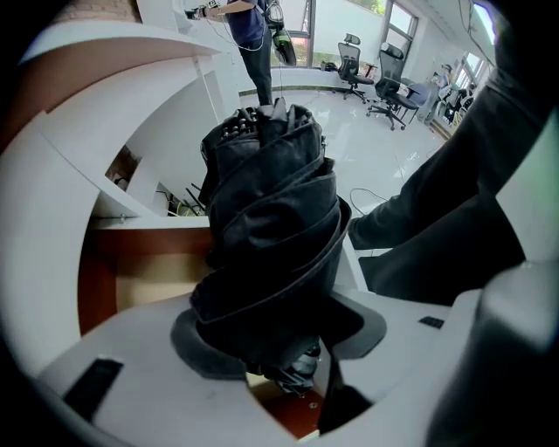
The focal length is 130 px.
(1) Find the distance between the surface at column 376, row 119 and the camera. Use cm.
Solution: 142.9 centimeters.
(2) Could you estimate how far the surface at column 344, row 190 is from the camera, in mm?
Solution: 864 millimeters.
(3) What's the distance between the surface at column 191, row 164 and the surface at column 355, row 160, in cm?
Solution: 121.1 centimeters.
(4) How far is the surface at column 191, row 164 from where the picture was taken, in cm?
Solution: 54.4 centimeters.
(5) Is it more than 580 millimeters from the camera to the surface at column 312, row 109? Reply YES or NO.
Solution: YES.
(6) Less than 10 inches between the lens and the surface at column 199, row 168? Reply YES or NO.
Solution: NO.
